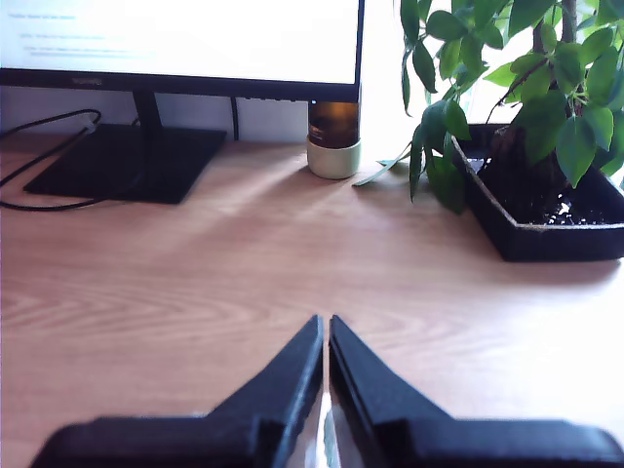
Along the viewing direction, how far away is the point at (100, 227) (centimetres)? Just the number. 43.0
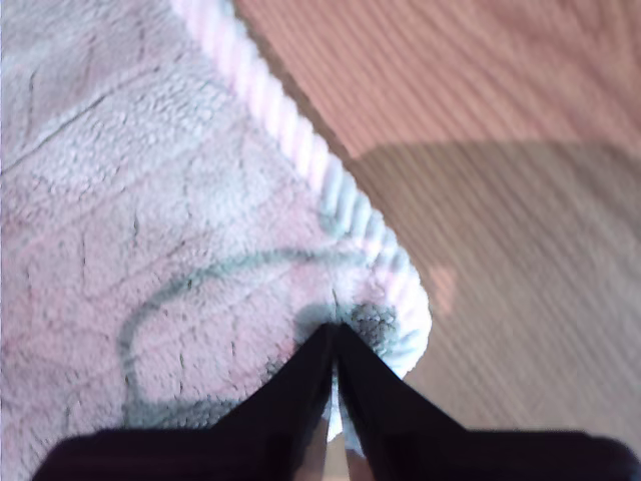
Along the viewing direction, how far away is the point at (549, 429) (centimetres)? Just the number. 14.6
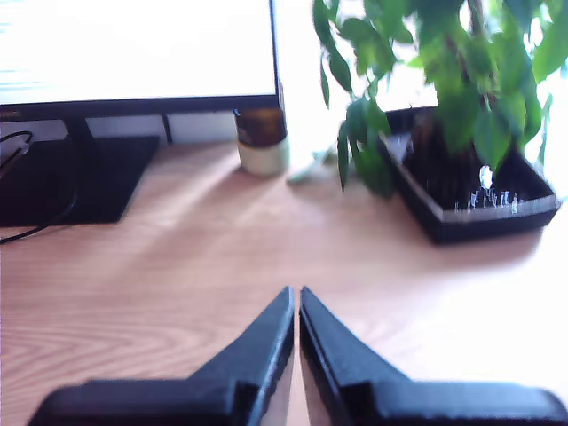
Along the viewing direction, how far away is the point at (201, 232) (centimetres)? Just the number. 41.4
